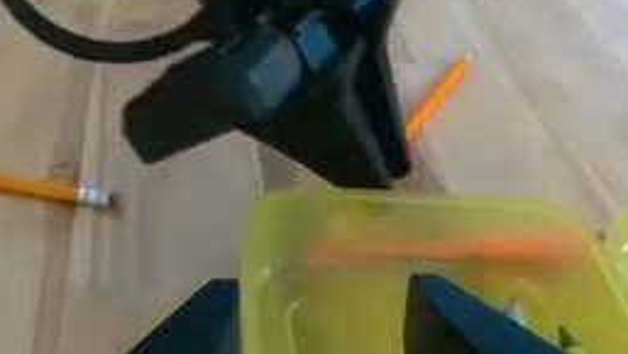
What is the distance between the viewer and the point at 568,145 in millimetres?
421

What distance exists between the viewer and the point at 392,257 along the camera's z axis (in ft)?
1.131

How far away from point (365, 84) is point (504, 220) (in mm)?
85

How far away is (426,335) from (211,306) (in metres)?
0.025

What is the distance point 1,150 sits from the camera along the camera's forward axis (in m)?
0.388

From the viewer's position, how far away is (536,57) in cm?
48.7

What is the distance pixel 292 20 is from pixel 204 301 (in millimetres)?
186

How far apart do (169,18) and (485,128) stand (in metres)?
0.211

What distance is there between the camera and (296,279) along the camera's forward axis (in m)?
0.334

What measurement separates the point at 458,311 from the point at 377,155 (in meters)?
0.226

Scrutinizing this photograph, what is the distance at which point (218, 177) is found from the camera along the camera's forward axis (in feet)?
1.259

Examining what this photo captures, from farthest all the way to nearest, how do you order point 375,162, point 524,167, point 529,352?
point 524,167
point 375,162
point 529,352

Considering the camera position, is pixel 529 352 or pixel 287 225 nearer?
pixel 529 352

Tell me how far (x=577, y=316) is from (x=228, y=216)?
15.3 cm

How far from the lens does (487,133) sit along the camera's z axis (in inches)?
16.70

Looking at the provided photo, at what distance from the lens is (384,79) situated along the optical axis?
0.326 meters

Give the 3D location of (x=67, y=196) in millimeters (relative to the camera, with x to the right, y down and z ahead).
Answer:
(-115, 9, 361)

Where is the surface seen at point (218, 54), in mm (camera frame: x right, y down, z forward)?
(-29, -37, 237)

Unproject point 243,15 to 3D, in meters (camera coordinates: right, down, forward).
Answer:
(-0.025, -0.056, 0.276)

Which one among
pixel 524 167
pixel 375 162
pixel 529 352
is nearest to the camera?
pixel 529 352

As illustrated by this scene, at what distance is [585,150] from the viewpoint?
0.418 m

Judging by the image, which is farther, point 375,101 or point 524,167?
point 524,167

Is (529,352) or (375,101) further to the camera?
(375,101)
